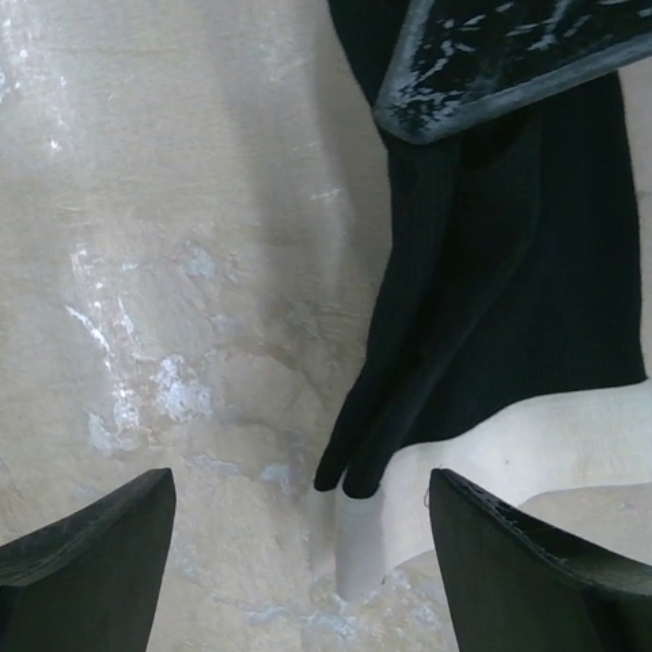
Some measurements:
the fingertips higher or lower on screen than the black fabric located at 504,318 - Lower.
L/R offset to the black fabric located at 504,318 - 6.9 centimetres to the right.
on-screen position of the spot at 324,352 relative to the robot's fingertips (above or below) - Above.
